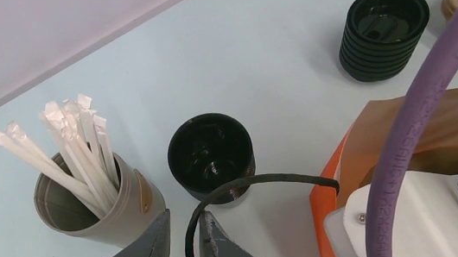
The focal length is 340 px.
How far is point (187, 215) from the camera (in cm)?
48.3
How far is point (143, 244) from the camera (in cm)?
10.1
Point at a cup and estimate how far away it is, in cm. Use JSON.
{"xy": [212, 147], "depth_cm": 40.9}
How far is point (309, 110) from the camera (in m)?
0.487
